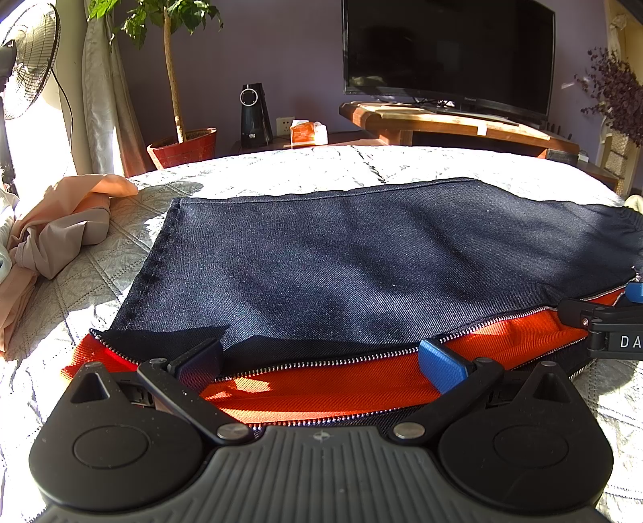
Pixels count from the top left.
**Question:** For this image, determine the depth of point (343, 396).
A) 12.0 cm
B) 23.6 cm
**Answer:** A)

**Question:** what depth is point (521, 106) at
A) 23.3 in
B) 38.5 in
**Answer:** B)

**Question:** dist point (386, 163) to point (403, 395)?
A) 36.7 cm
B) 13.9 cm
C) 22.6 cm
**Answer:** A)

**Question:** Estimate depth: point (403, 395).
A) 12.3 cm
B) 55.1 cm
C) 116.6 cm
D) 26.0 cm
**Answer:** A)

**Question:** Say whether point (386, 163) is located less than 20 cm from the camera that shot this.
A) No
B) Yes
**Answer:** A)

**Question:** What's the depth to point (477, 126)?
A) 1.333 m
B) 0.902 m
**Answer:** B)

